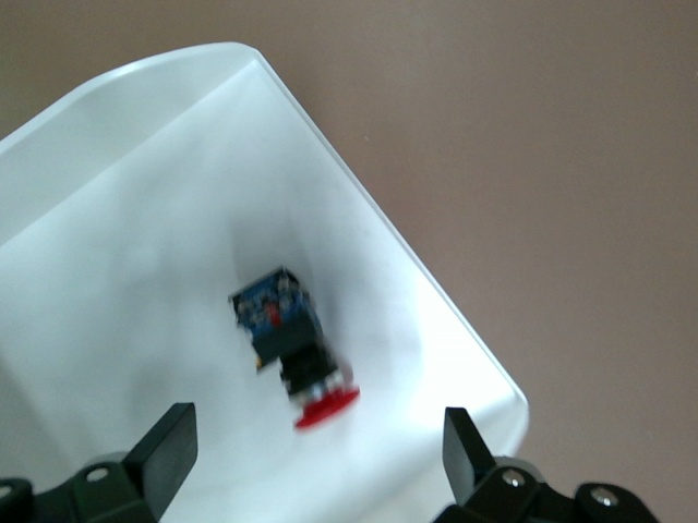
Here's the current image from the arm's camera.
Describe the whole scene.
A white container with a rounded rim sits on a plain brown surface. Inside it lies a small electronic part with a blue circuit board, a black middle section and a red round end. Two black gripper fingers reach in from the bottom of the view.
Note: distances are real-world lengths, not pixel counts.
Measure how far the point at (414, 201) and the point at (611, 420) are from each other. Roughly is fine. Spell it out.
Twenty-six centimetres
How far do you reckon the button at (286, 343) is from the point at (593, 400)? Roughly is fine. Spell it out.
Thirty centimetres
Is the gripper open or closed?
It is open.
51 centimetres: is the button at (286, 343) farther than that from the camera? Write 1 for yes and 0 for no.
0
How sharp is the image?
The image is somewhat blurry, especially around the item in the middle.
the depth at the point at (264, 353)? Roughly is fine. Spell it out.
Twenty-one centimetres
